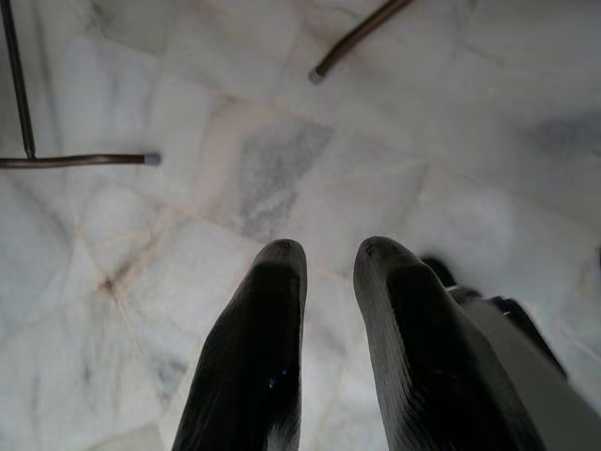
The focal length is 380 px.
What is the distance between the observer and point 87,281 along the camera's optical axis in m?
0.881

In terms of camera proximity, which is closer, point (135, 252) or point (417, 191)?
point (417, 191)

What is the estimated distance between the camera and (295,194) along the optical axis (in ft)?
2.374

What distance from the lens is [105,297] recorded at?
0.866 metres

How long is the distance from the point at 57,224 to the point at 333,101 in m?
0.704

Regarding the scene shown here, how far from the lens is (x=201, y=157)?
0.796 m

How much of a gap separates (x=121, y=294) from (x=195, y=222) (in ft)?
0.818

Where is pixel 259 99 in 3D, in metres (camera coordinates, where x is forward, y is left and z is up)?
(0.759, 0.086, 0.249)

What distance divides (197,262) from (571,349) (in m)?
0.671

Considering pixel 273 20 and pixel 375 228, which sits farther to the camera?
pixel 273 20

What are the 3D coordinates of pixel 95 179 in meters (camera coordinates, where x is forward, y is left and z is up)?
(0.876, 0.475, 0.104)

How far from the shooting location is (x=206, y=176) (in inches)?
31.07

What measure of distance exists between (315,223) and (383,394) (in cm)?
63.8

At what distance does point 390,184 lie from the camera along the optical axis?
2.201 ft

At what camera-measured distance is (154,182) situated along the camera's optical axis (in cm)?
83.1

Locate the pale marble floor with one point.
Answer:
[451,132]

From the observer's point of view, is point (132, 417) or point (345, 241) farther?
point (132, 417)

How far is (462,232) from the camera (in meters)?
0.635
